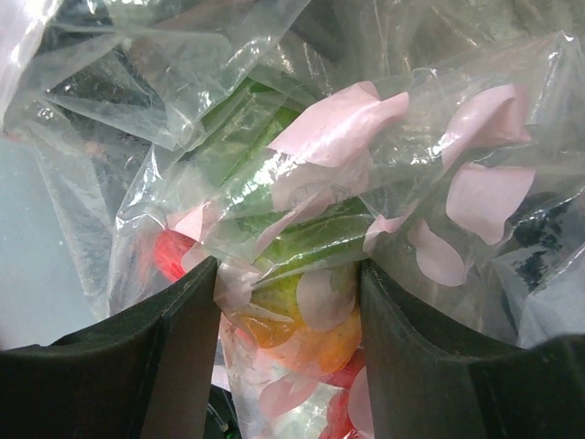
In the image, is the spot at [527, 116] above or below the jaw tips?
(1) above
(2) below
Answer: (1)
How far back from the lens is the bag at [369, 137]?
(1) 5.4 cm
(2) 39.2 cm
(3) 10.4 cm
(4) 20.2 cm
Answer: (3)
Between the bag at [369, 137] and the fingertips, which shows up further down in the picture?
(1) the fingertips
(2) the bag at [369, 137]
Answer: (1)
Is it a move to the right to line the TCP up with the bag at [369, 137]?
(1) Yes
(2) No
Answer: (1)
